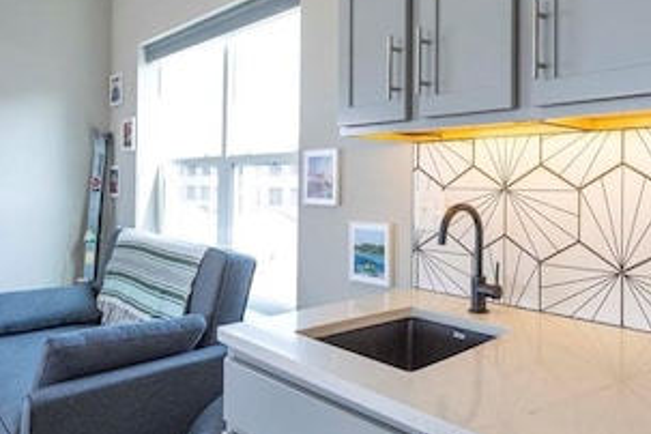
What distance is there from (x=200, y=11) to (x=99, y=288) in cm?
168

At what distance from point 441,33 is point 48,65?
3.42m

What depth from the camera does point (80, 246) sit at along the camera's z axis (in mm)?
4086

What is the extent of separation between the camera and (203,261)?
7.96ft

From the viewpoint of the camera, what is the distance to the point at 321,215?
2126 mm

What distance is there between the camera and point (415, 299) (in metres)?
1.58

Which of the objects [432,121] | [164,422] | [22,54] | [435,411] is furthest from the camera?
[22,54]

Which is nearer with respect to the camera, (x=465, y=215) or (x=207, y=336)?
(x=465, y=215)

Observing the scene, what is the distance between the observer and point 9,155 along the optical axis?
3837 millimetres

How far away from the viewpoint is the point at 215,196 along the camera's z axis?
3149mm

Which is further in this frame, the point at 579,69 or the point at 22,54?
the point at 22,54

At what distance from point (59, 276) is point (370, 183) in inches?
114

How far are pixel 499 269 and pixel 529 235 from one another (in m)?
0.15

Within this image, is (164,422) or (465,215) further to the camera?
(164,422)

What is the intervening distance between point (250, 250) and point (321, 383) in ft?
6.31

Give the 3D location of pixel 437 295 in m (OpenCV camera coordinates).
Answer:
(0.37, 0.25, 1.63)

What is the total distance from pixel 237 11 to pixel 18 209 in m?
2.10

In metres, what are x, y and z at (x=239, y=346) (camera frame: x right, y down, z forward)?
(-0.17, 0.29, 1.29)

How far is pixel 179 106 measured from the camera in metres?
3.64

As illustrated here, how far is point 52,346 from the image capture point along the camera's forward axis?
1845 mm

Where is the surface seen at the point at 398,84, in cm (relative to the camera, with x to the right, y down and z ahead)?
(21, -35, 135)

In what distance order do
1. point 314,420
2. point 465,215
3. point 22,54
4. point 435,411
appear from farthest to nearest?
point 22,54, point 465,215, point 314,420, point 435,411

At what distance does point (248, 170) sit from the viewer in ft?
9.52
